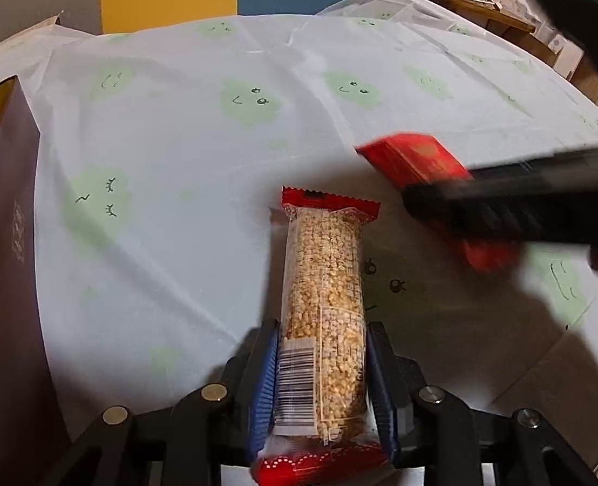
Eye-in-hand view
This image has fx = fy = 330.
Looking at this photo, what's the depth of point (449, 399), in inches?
Roughly 2.8 in

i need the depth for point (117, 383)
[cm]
Roughly 10.5 cm

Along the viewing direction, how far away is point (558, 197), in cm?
Roughly 6.8 cm

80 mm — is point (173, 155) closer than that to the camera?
No

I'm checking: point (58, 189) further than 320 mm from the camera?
No

